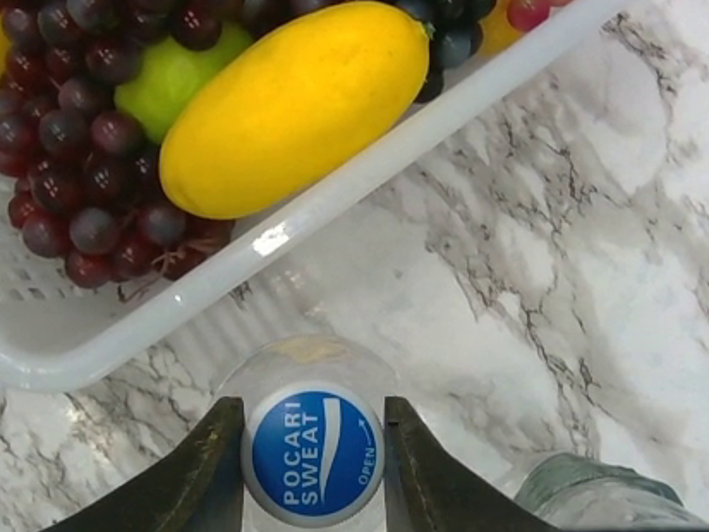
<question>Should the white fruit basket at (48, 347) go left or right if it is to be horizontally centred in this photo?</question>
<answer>right</answer>
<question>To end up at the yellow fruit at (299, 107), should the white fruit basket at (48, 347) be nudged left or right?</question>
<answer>right</answer>
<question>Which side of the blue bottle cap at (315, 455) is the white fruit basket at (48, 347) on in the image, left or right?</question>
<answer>left</answer>
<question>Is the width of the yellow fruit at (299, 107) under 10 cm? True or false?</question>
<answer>True</answer>
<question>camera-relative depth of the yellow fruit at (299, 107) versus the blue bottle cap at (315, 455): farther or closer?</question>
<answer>farther</answer>
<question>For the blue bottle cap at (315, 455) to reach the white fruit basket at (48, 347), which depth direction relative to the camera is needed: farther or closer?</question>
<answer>farther</answer>
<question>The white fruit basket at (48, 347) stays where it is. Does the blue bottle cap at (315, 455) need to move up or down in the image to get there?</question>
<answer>up</answer>
